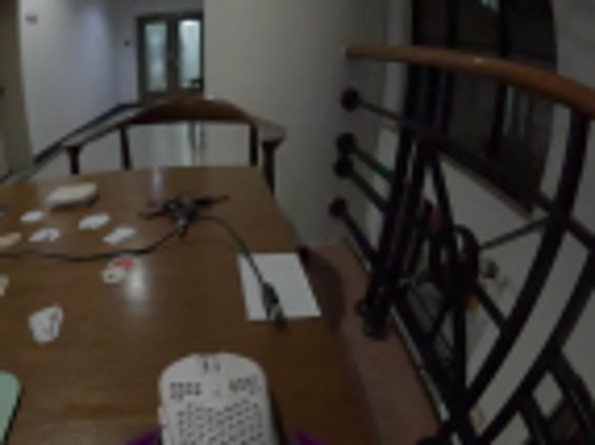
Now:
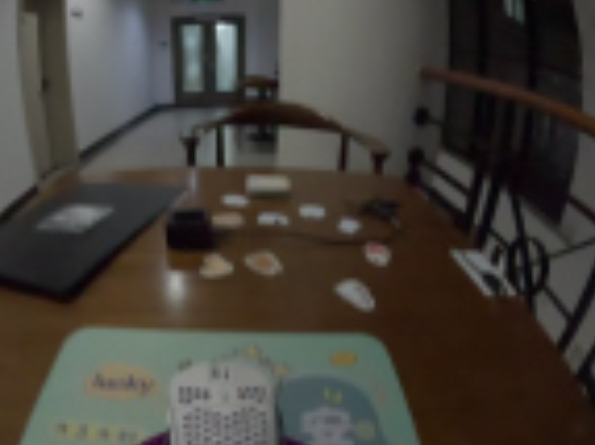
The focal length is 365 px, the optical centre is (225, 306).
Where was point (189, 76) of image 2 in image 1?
[153, 75]
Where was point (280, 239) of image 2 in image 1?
[31, 259]
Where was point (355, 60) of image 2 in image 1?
[273, 46]
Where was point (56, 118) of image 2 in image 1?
[10, 123]
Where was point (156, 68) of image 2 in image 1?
[119, 68]
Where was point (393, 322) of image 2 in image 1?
[58, 359]
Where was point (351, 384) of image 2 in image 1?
out of view
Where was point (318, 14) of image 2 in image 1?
[236, 2]
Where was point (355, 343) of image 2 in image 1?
out of view
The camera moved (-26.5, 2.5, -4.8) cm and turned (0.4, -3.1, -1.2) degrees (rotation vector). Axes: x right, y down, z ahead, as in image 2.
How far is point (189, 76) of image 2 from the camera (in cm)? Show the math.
Match in image 1: (153, 75)
Lens distortion: too large to triangulate
Depth ≈ 563.8 cm
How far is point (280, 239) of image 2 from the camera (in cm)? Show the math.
Match in image 1: (31, 259)
Lens distortion: too large to triangulate
Depth ≈ 42.9 cm
